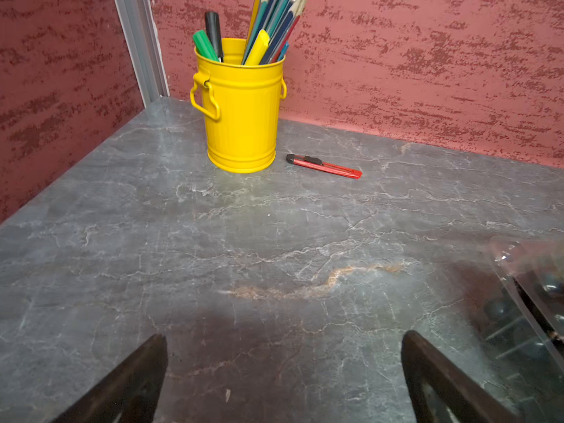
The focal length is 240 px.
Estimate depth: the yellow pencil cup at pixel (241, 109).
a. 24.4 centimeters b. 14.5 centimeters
a
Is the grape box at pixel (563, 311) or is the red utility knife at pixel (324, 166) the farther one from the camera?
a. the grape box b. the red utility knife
b
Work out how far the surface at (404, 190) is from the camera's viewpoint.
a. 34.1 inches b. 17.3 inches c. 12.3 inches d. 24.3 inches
c
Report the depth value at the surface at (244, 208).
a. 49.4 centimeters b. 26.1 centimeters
b
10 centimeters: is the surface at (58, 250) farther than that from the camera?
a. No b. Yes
b
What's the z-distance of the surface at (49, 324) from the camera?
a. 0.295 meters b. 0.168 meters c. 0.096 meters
b
